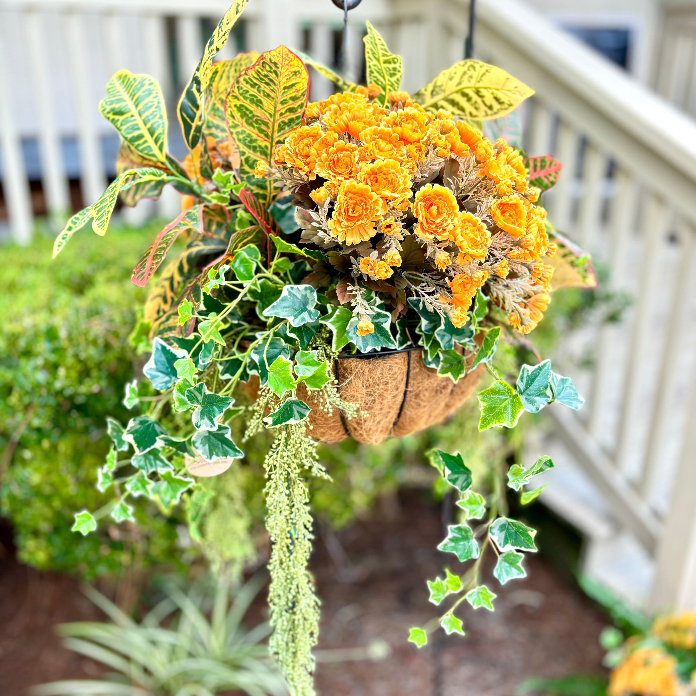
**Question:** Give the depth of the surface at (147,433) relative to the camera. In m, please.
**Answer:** 1.074 m

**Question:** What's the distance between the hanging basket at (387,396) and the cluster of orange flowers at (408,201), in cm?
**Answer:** 24.4 cm

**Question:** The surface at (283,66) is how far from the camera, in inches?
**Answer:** 39.0 in

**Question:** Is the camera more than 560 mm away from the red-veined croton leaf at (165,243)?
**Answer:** Yes

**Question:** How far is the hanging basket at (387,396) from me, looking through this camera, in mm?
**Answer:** 1073 mm

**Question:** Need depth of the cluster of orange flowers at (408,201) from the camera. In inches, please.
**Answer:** 37.7 in

